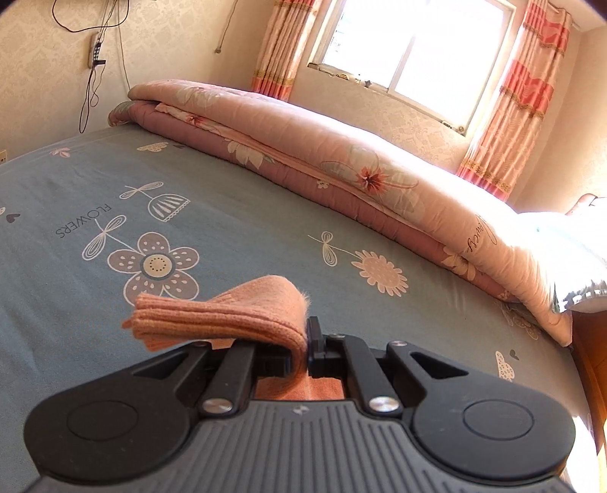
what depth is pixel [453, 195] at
71.5 cm
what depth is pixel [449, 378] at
6.5 cm
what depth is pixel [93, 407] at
4.9 cm
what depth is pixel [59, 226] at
40.1 cm
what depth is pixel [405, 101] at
193.4 cm
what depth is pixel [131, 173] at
62.3 cm
